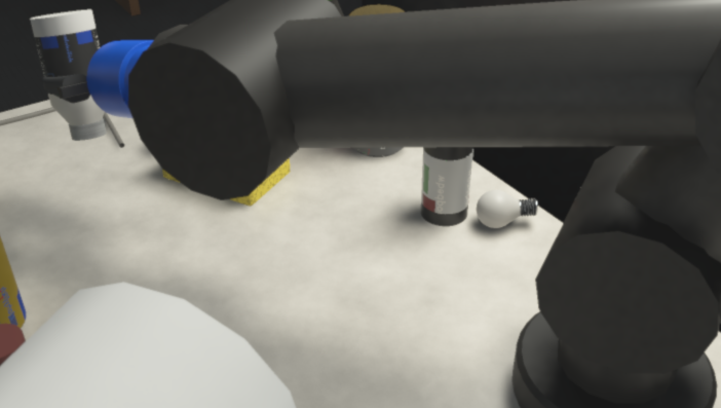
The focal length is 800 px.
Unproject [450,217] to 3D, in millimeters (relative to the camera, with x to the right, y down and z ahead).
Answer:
(86, 13, 761)

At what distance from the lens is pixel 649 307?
18.51 inches

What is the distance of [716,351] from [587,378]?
150 mm

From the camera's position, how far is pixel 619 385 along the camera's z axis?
21.11 inches

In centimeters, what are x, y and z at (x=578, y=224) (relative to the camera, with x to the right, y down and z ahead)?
(13.1, 1.2, 48.0)

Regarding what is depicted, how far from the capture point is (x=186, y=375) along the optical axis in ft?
0.68

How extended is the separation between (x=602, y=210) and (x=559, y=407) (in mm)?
149

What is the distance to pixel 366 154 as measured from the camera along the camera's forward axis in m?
0.86

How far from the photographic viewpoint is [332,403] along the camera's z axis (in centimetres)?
59.2

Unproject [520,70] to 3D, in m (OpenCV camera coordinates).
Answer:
(0.085, -0.071, 0.426)

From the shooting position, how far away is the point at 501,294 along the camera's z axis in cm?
68.8

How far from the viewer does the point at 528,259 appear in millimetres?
726

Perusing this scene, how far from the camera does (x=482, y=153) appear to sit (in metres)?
1.06

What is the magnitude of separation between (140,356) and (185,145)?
311 millimetres

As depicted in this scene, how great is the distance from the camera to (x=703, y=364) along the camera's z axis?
57.4 centimetres

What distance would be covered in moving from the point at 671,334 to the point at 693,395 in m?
0.10

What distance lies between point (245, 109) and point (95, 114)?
0.28 meters
